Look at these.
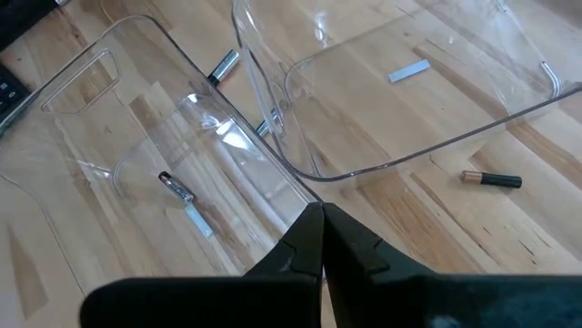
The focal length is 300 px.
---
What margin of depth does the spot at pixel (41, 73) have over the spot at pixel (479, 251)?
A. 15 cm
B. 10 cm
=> A.
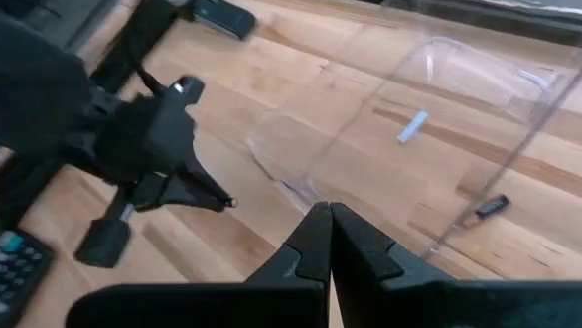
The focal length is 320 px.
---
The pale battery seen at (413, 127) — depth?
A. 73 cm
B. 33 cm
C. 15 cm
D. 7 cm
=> B.
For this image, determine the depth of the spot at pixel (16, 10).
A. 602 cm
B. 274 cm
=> B.
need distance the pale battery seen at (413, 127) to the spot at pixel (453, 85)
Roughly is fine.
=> 6 cm
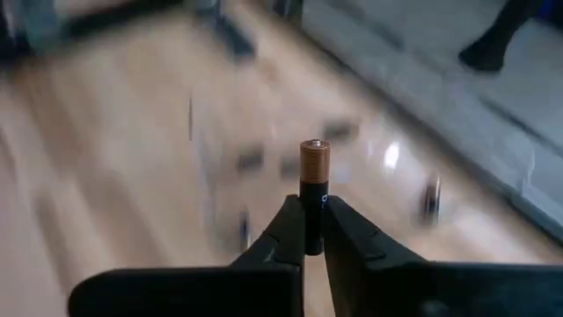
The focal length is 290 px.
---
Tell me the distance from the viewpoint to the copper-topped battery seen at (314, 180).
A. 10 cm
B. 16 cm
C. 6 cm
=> A.
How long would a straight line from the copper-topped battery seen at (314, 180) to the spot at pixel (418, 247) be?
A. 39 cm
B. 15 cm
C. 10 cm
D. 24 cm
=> D.
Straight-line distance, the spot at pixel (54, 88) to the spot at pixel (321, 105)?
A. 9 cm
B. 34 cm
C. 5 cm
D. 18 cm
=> B.
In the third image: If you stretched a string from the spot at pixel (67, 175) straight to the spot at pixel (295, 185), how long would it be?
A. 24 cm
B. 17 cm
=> A.
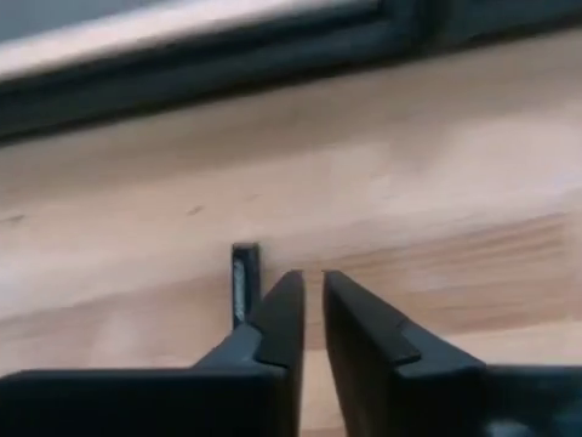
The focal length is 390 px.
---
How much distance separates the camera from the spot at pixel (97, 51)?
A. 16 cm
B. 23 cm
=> A.
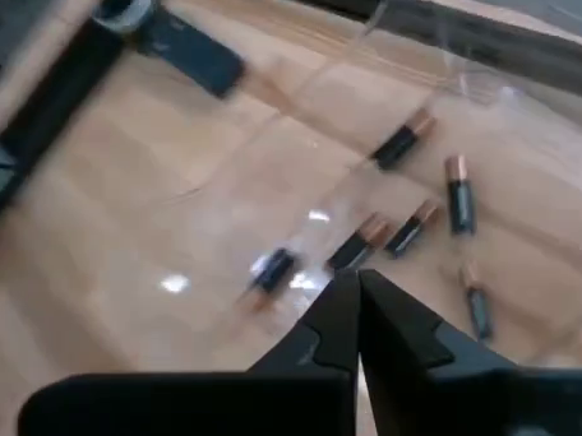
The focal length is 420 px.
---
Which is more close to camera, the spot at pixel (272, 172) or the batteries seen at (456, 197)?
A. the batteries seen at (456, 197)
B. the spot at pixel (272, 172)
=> A.
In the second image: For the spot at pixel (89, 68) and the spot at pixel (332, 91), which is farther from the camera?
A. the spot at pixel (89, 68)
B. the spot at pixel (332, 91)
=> A.
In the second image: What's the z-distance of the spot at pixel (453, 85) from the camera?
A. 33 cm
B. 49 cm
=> A.
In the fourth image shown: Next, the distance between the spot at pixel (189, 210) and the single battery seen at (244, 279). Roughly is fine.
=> 4 cm
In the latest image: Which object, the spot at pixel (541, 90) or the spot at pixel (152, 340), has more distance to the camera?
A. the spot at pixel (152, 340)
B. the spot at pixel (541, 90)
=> A.
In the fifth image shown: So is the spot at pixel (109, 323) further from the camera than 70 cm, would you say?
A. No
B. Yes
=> A.
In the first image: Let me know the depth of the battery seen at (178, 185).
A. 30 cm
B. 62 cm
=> A.
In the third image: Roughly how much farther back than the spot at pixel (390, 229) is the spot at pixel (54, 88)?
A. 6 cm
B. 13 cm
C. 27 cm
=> A.
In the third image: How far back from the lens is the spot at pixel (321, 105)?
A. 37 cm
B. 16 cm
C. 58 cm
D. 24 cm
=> A.
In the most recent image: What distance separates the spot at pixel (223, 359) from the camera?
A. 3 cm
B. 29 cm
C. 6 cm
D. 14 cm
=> B.
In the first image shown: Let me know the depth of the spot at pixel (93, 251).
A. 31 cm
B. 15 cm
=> A.
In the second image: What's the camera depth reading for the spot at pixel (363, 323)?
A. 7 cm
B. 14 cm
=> A.
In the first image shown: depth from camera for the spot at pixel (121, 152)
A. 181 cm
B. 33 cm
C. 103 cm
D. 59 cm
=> B.
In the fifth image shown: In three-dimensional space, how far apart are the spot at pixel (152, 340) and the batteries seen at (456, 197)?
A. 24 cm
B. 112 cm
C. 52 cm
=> A.
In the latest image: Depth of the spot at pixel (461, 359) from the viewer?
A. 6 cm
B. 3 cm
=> A.
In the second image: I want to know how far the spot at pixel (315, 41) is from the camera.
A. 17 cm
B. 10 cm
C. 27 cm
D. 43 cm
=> D.
